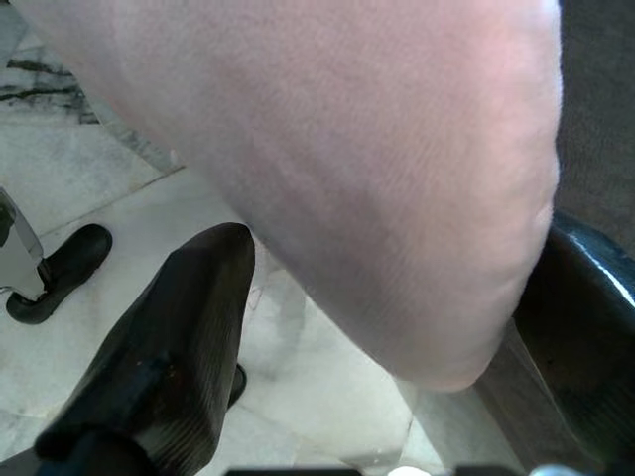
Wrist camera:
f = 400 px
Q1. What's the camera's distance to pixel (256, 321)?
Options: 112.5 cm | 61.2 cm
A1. 61.2 cm

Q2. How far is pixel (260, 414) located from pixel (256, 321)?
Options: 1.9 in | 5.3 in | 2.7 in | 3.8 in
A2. 5.3 in

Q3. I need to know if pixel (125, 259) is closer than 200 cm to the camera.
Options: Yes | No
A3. Yes

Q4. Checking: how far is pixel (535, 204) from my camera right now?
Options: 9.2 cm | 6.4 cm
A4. 6.4 cm

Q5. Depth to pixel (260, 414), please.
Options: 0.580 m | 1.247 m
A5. 0.580 m

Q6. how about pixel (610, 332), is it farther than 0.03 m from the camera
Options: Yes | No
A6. Yes

